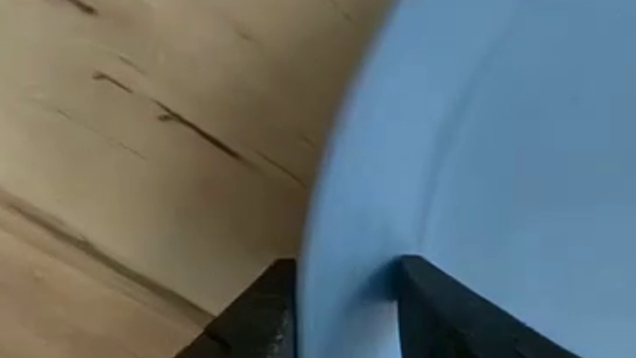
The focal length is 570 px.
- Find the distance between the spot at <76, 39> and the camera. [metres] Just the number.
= 0.103
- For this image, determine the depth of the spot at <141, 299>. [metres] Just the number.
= 0.121
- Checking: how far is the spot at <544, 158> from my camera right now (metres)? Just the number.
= 0.113
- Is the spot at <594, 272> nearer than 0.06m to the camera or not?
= no
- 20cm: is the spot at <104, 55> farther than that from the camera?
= no
